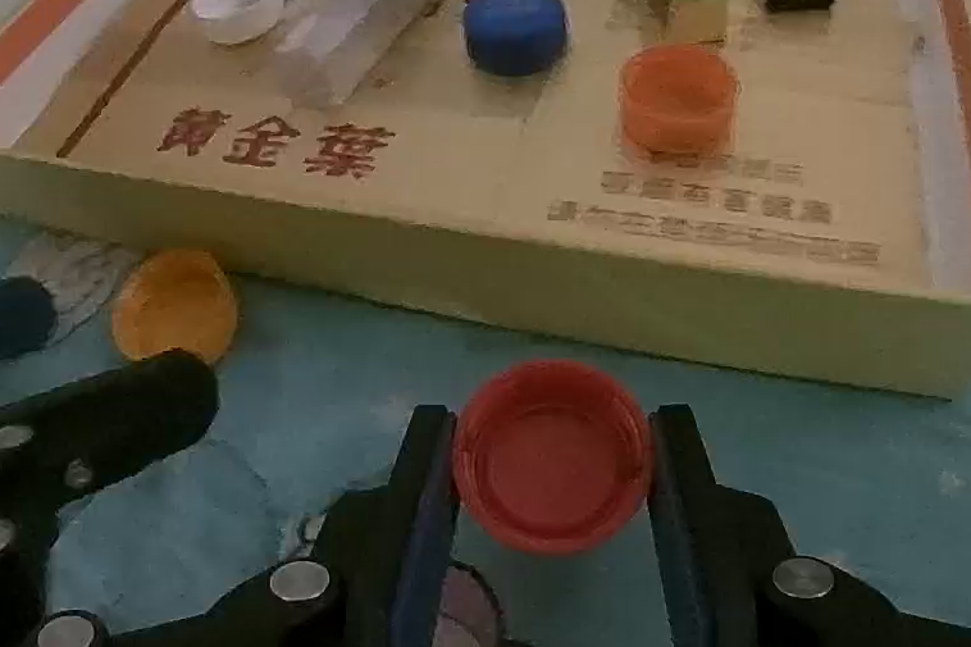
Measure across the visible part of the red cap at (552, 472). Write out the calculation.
Real size ≈ 2.9 cm
Edge pixels: (552, 360), (552, 552)
Apparent size = 552 − 360 = 192 px
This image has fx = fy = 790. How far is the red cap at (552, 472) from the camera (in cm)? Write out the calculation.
Depth = focal length × real size / apparent size = 790 × 2.9 / 192 = 11.9 cm
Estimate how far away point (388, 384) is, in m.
0.158
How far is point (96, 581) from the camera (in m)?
0.131
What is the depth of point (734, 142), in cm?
19.7
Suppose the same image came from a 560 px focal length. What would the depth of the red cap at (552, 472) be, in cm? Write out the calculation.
Depth = focal length × real size / apparent size = 560 × 2.9 / 192 = 8.5 cm
